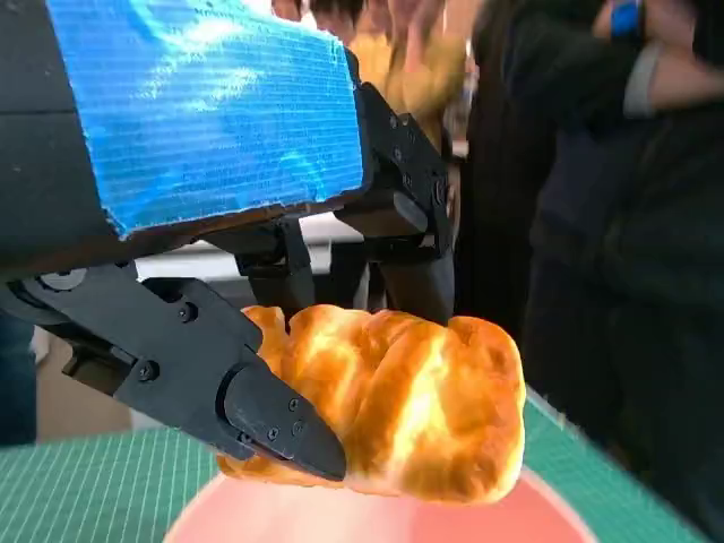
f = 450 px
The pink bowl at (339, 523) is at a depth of 278 millimeters.
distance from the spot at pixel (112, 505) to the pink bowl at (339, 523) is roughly 188 millimeters
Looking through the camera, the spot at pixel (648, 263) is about 443 millimeters away.
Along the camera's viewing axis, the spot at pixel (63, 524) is 319 millimeters out.
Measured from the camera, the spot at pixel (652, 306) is 453 millimeters away.
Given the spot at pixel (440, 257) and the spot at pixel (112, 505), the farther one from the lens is the spot at pixel (112, 505).
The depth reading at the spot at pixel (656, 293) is 440 millimeters.
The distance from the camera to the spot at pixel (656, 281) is 437 millimeters.
